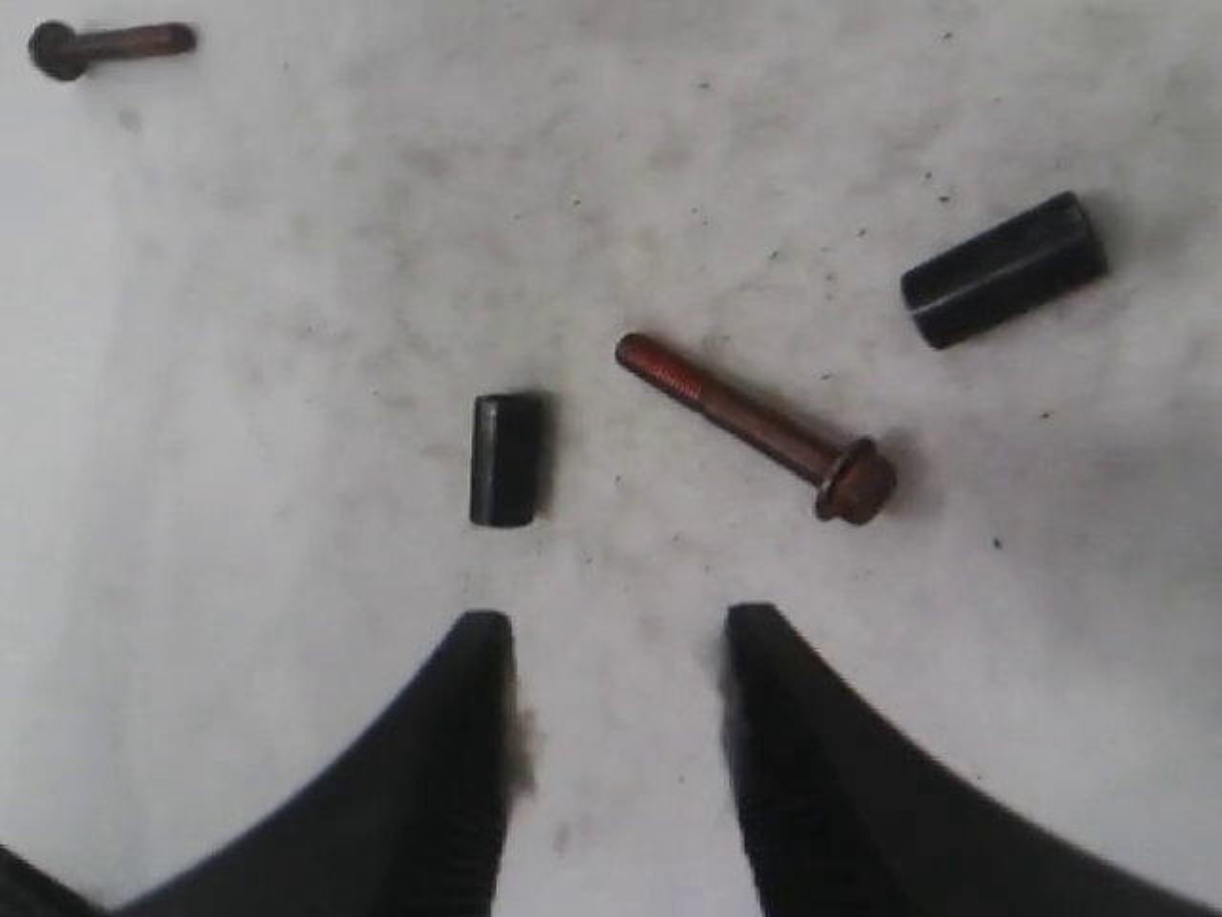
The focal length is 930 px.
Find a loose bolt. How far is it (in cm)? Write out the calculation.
Position in the image: (755, 425)
Edge pixels: (655, 389), (886, 498)
Apparent size = sqrt((886 - 655)^2 + (498 - 389)^2) = 255 px
Real size: about 6.1 cm
Distance from the camera = focal length * real size / apparent size = 930 * 6.1 / 255 = 22.2 cm
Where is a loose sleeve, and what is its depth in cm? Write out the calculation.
Position in the image: (503, 461)
Edge pixels: (503, 528), (510, 395)
Apparent size = sqrt((510 - 503)^2 + (528 - 395)^2) = 133 px
Real size: about 3.6 cm
Distance from the camera = focal length * real size / apparent size = 930 * 3.6 / 133 = 25.2 cm
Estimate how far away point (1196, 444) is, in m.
0.178
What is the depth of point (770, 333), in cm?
22.1
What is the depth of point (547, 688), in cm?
26.7
